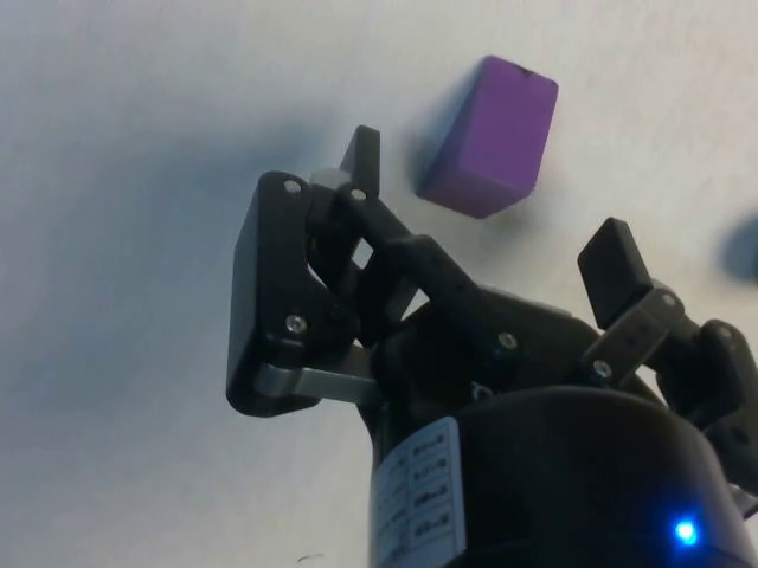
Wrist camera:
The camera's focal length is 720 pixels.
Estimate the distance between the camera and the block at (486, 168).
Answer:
I'd estimate 24.0 centimeters.
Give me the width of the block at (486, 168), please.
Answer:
I'd estimate 3.4 centimeters.
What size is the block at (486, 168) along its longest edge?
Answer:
It's 5.7 centimeters long.
